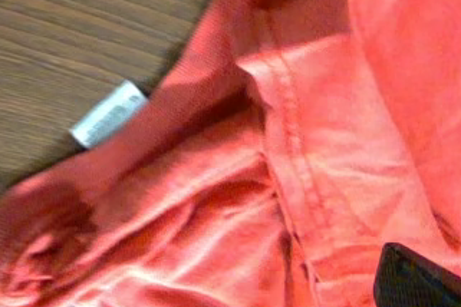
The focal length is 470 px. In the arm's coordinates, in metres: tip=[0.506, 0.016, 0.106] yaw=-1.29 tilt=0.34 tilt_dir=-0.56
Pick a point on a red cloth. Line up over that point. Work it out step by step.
Red cloth: at (325, 114)
Spot straight below the gripper: (101, 127)
Error right in the image ≈ 0.080 m
Error up in the image ≈ 0.012 m
Image right, in the arm's axes = (cos(yaw), sin(yaw)) = (cos(-1.29), sin(-1.29)) = (0.277, -0.961)
Image up, in the arm's axes = (-sin(yaw), cos(yaw)) = (0.961, 0.277)
Move = error right × image right + error up × image up = 0.080 × (0.277, -0.961) + 0.012 × (0.961, 0.277) = (0.034, -0.074) m
New position = tip + move = (0.506, 0.016) + (0.034, -0.074) = (0.540, -0.058) m
Distance to move = √(0.034² + (-0.074)²) = 0.081 m
Lined up already (within 0.02 m)? 0.081 ≥ 0.02, so no
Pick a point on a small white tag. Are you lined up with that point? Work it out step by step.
Small white tag: at (114, 111)
Spot straight below the gripper: (101, 127)
Error right in the image ≈ 0.006 m
Error up in the image ≈ 0.007 m
Image right, in the arm's axes = (cos(yaw), sin(yaw)) = (cos(-1.29), sin(-1.29)) = (0.277, -0.961)
Image up, in the arm's axes = (-sin(yaw), cos(yaw)) = (0.961, 0.277)
Move = error right × image right + error up × image up = 0.006 × (0.277, -0.961) + 0.007 × (0.961, 0.277) = (0.008, -0.004) m
New position = tip + move = (0.506, 0.016) + (0.008, -0.004) = (0.514, 0.012) m
Distance to move = √(0.008² + (-0.004)²) = 0.009 m
Lined up (within 0.02 m)? 0.009 < 0.02, so yes
